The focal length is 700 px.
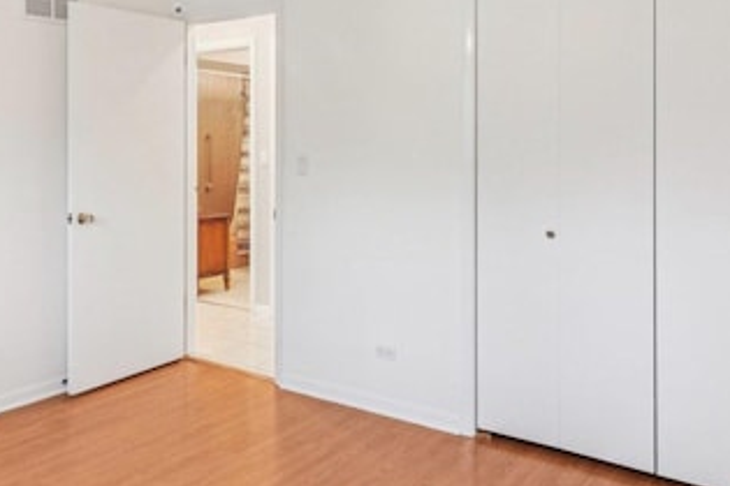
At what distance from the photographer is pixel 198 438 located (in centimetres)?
329

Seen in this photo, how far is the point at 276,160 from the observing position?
150 inches

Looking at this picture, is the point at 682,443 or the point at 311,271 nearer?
the point at 682,443

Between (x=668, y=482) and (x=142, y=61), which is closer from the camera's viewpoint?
(x=668, y=482)

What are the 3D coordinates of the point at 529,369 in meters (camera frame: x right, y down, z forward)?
(0.72, 0.53, 3.14)

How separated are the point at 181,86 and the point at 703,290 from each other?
10.0 ft

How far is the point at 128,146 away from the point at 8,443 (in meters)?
1.57

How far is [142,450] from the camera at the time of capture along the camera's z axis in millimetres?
3179

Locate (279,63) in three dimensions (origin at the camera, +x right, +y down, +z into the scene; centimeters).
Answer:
(-46, -97, 369)

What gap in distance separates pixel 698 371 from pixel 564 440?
656 millimetres

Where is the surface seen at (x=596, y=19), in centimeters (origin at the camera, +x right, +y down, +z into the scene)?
(94, -91, 275)

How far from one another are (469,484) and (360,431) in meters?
0.67

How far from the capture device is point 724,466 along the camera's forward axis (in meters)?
2.72

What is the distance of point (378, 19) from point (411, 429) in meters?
1.96

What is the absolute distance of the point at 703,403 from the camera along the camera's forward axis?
2732 millimetres

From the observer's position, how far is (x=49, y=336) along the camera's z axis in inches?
150

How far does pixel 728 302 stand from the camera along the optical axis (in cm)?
262

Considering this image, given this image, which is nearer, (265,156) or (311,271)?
(311,271)

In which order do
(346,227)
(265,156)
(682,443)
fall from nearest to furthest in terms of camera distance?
(682,443), (346,227), (265,156)

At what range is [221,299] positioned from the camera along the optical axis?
5.94 m

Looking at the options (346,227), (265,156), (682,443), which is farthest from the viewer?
(265,156)

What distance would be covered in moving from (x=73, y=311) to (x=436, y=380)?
6.30 feet

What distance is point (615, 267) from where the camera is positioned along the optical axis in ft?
9.38
